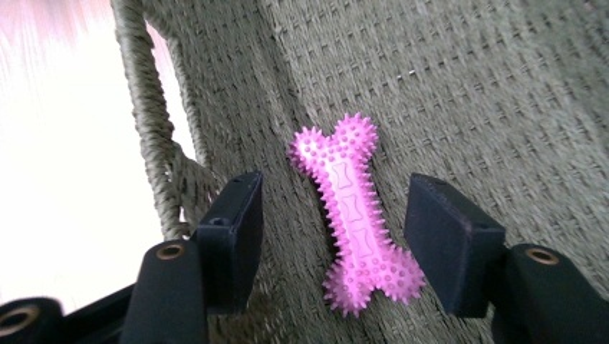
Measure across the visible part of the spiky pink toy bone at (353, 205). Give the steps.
Physical span: about 9.5 cm
Opposite edges: (334, 131), (375, 289)
Span in the image = sqrt((375 - 334)^2 + (289 - 131)^2) = 163 px
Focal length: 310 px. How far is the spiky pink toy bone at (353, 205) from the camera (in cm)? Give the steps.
Distance = focal length * physical span / span in the image = 310 * 9.5 / 163 = 18.1 cm
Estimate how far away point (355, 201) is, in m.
0.18
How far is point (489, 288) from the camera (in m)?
0.07
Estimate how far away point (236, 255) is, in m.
0.07
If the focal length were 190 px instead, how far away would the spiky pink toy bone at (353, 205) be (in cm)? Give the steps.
Distance = focal length * physical span / span in the image = 190 * 9.5 / 163 = 11.1 cm
